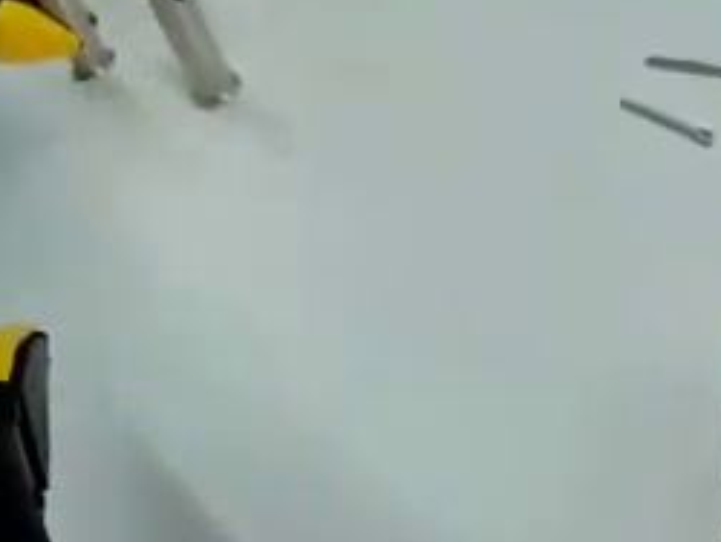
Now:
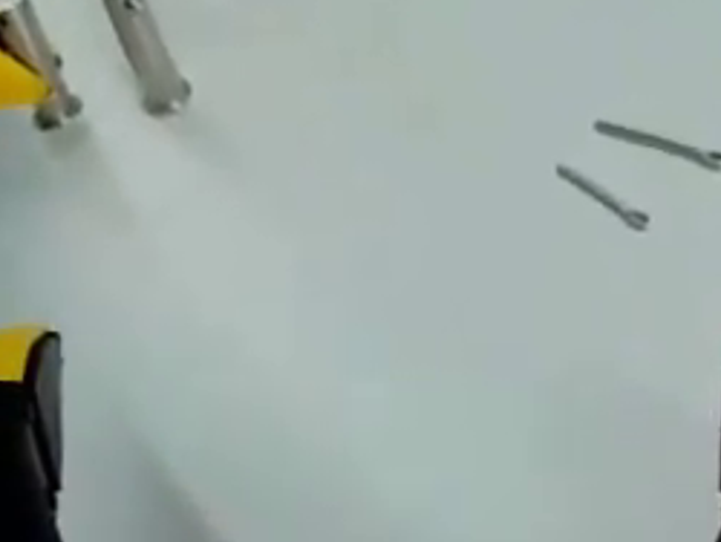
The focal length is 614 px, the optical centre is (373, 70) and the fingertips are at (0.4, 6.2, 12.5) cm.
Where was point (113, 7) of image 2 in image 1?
[158, 0]
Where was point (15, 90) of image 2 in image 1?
[51, 44]
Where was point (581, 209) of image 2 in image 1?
[646, 136]
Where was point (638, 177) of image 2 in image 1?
[696, 100]
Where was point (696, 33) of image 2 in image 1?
out of view
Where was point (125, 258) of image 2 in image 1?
[180, 246]
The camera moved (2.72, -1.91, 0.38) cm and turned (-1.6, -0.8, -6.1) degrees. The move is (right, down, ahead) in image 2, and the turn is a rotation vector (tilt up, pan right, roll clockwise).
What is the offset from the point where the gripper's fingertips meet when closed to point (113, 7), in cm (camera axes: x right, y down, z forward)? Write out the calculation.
In image 1: (158, 0)
Lens distortion: too large to triangulate
Depth ≈ 24.2 cm
Right of the camera ≈ -10.9 cm
Down from the camera ≈ -2.7 cm
Offset = (right, down, depth) − fingertips = (-10.9, -2.7, 24.2) − (0.4, 6.2, 12.5) = (-11.3, -8.9, 11.7) cm
Between the fingers? no
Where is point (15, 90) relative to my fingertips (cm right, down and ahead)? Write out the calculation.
In image 1: (51, 44)
Lens distortion: too large to triangulate
Depth ≈ 23.1 cm
Right of the camera ≈ -15.3 cm
Down from the camera ≈ 0.9 cm
Offset = (right, down, depth) − fingertips = (-15.3, 0.9, 23.1) − (0.4, 6.2, 12.5) = (-15.7, -5.3, 10.6) cm
Between the fingers? no
